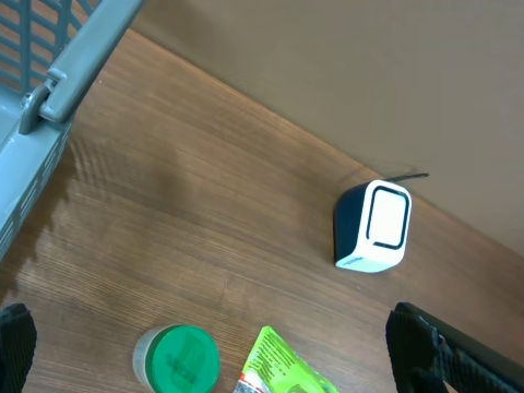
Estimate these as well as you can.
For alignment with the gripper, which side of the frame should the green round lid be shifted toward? Right
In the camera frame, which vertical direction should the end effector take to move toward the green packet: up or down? Down
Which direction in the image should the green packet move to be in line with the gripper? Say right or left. Left
